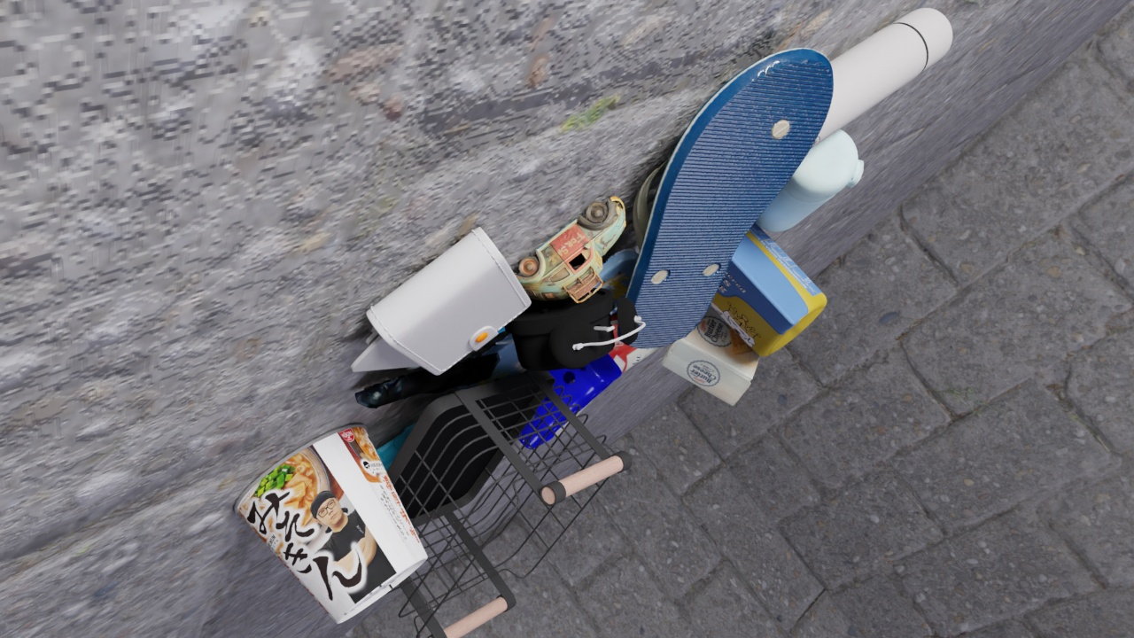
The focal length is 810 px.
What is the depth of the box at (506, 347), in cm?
76.0
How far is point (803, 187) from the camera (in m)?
0.772
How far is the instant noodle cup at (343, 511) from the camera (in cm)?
66.8
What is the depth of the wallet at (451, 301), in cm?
53.2
